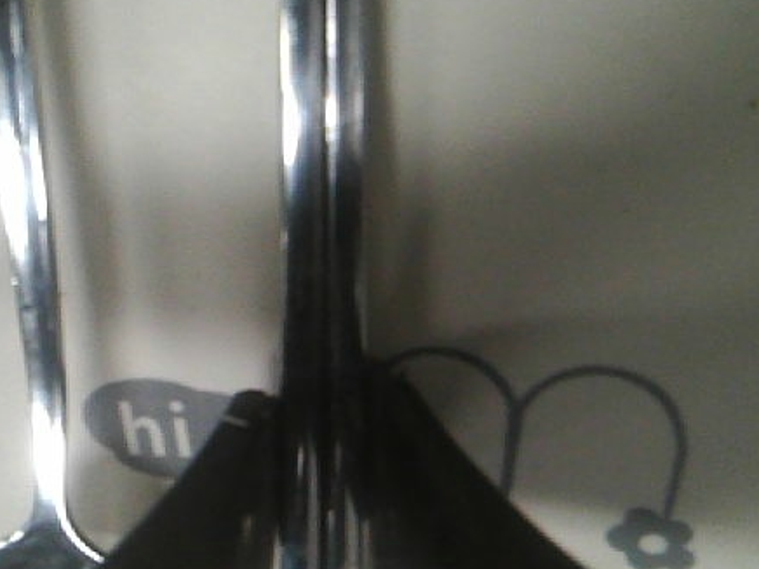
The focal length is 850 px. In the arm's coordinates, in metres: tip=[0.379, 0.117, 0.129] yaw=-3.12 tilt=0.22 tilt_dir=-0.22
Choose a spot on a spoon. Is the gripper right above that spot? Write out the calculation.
Spoon: at (44, 559)
Spot straight below the gripper: (339, 437)
Error right in the image ≈ -0.046 m
Error up in the image ≈ -0.024 m
Image right, in the arm's axes = (cos(yaw), sin(yaw)) = (cos(-3.12), sin(-3.12)) = (-1.000, -0.022)
Image up, in the arm's axes = (-sin(yaw), cos(yaw)) = (0.022, -1.000)
Move = error right × image right + error up × image up = -0.046 × (-1.000, -0.022) + (-0.024) × (0.022, -1.000) = (0.045, 0.025) m
Target = tip + move = (0.379, 0.117) + (0.045, 0.025) = (0.424, 0.142) m
Distance to move = √(0.045² + 0.025²) = 0.051 m
Lined up (within 0.02 m)? 0.051 ≥ 0.02, so no
